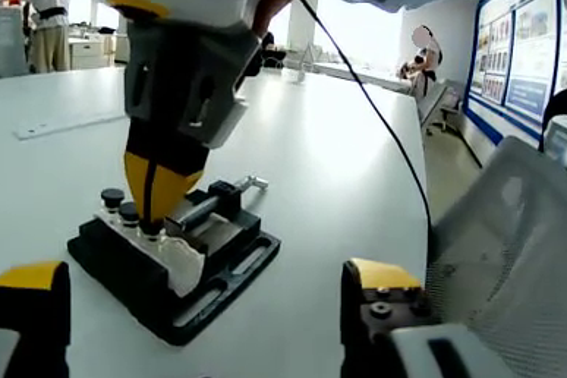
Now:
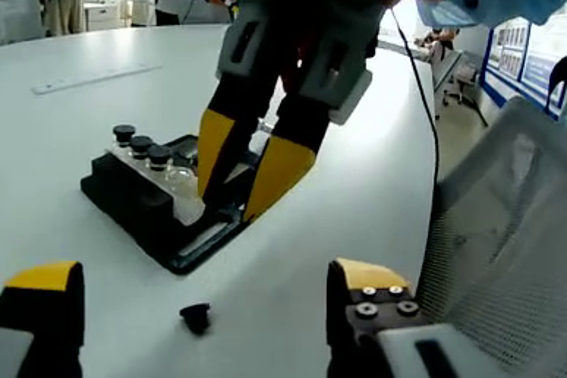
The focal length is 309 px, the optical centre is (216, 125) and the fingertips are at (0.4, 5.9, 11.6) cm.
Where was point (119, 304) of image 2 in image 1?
[116, 373]
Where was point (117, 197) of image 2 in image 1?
[108, 265]
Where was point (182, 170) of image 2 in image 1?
[176, 241]
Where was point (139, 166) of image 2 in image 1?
[130, 234]
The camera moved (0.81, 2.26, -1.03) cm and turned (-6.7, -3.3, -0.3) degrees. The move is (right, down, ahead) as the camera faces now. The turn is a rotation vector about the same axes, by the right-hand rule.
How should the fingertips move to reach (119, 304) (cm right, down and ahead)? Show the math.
In image 1: (116, 373)
Lens distortion: too large to triangulate
Depth by eye ~ 16.8 cm
Right of the camera ~ -6.2 cm
Down from the camera ~ 11.6 cm
Offset = (right, down, depth) - fingertips = (-6.2, 11.6, 16.8) - (0.4, 5.9, 11.6) = (-6.6, 5.7, 5.2) cm
If I closed now, would that point be between the fingertips? no
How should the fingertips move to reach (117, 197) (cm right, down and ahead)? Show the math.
In image 1: (108, 265)
Lens distortion: too large to triangulate
Depth by eye ~ 22.7 cm
Right of the camera ~ -7.6 cm
Down from the camera ~ 5.6 cm
Offset = (right, down, depth) - fingertips = (-7.6, 5.6, 22.7) - (0.4, 5.9, 11.6) = (-8.0, -0.3, 11.1) cm
If I closed now, would that point be between the fingertips? no
